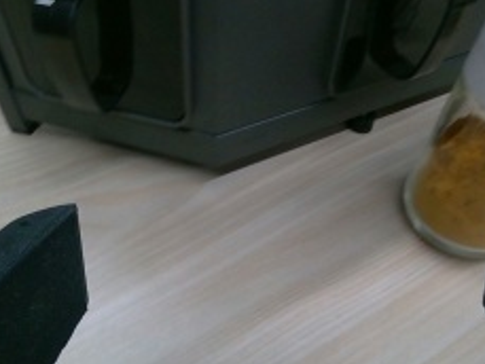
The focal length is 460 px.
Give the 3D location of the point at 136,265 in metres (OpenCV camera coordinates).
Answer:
(-0.037, 0.029, 0.160)

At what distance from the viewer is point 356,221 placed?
181 millimetres

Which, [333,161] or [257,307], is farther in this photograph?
[333,161]

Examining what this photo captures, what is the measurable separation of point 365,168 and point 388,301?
0.215 ft

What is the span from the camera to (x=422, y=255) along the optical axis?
17.2cm

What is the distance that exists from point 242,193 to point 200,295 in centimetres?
4.9

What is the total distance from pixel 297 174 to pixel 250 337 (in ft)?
0.251

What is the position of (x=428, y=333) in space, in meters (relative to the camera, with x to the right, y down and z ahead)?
(0.062, 0.051, 0.150)

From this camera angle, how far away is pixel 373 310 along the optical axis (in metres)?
0.154

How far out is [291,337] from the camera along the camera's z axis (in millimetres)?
145

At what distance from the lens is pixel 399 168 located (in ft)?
0.668

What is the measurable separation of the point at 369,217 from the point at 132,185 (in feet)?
0.313

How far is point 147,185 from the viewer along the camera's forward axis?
0.185 metres

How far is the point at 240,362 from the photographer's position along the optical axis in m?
0.139

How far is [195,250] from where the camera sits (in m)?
0.166

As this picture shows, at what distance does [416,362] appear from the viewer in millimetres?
142

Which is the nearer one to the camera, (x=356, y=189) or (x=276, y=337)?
(x=276, y=337)

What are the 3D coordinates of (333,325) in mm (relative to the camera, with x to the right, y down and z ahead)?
(30, 47, 149)

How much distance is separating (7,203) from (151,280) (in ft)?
0.212

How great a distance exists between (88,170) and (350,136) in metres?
0.117
